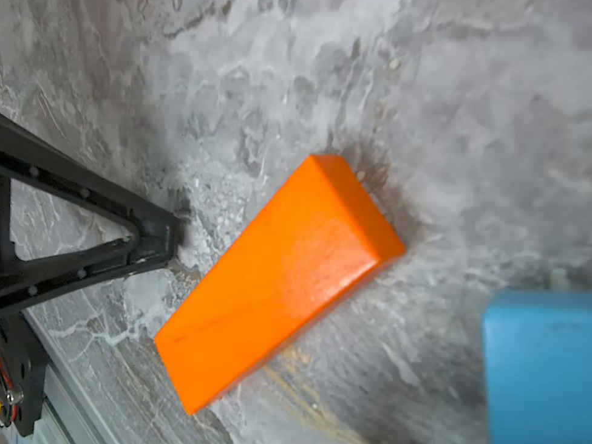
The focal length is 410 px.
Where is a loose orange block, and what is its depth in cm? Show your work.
Position in the image: (282, 276)
Edge pixels: (232, 243), (301, 331)
Size in the image = sqrt((301 - 232)^2 + (331 - 243)^2) = 112 px
Real size: about 2.9 cm
Depth = focal length * real size / size in the image = 410 * 2.9 / 112 = 10.6 cm
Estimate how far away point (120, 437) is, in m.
0.201
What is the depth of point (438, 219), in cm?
9.0
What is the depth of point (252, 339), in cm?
11.3
